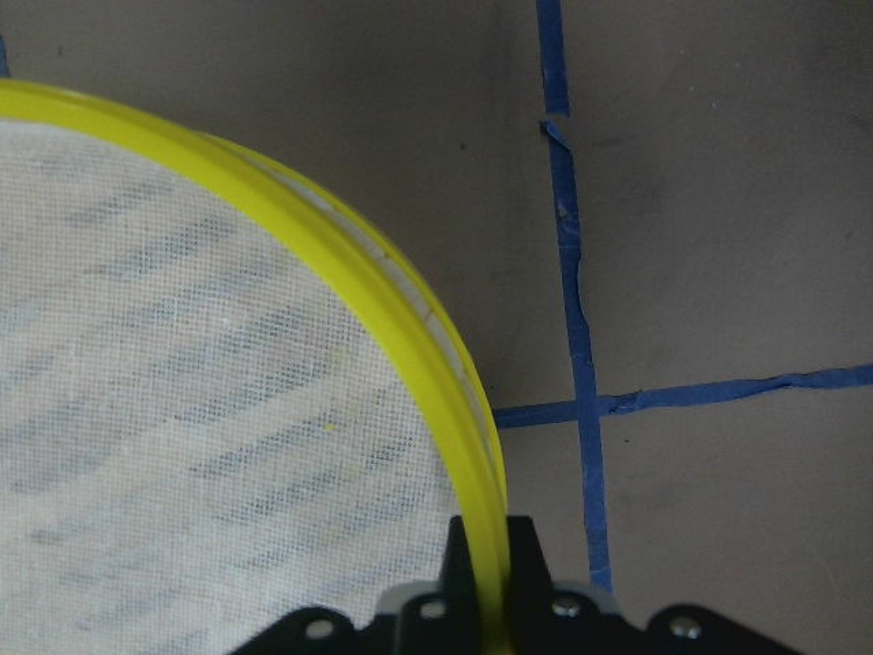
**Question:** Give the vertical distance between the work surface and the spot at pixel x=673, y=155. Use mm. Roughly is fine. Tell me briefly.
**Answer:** It's 0 millimeters up.

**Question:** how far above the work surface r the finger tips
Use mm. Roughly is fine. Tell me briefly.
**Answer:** I'd estimate 144 millimeters.

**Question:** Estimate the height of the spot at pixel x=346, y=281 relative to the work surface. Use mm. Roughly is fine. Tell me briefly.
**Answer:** It's 169 millimeters up.

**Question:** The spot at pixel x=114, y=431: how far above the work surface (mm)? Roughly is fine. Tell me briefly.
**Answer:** Its height is 136 millimeters.

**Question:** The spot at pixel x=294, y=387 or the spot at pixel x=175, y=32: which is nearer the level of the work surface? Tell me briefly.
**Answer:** It's the spot at pixel x=175, y=32.

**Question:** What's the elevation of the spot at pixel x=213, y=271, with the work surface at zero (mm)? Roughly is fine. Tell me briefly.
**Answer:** Its height is 138 millimeters.

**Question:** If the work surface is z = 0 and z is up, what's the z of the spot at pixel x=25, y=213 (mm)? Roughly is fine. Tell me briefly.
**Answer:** Its height is 138 millimeters.

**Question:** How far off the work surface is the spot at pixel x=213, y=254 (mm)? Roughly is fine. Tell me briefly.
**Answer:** It's 138 millimeters up.

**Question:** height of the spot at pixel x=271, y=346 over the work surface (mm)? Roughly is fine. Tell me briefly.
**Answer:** Its height is 139 millimeters.

